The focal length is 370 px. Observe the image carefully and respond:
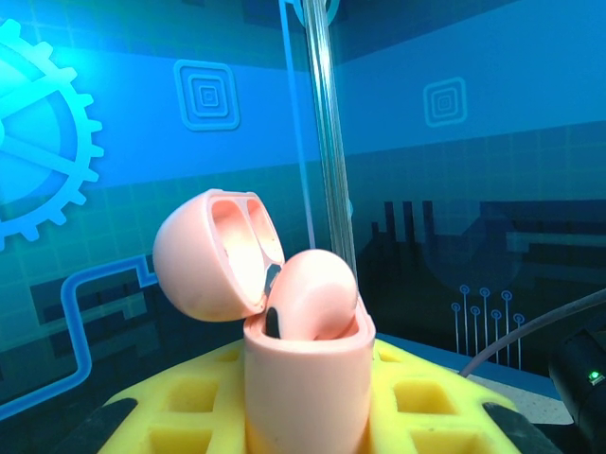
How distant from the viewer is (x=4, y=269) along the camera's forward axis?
1.462ft

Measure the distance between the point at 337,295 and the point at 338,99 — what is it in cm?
79.4

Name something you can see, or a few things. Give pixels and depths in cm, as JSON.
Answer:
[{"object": "open pink case", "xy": [308, 378], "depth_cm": 4.9}]

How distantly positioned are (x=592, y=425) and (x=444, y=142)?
55.2 centimetres

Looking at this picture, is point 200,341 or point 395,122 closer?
point 200,341

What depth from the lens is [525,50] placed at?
21.33 inches

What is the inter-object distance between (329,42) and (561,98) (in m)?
0.46

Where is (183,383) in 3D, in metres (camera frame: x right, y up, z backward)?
(-0.021, -0.028, -0.066)

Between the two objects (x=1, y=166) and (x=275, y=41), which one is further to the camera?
(x=275, y=41)

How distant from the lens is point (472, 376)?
636 mm

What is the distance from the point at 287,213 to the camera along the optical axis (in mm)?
762

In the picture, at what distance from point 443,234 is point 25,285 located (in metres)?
0.66

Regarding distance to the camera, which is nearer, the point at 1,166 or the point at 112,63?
the point at 1,166

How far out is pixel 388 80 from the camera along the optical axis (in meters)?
0.71

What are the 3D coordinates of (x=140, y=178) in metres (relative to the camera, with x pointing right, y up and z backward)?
(-0.246, 0.073, -0.558)

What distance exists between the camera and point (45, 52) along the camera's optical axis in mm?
472

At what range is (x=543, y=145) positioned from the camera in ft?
1.81

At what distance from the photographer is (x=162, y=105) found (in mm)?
578
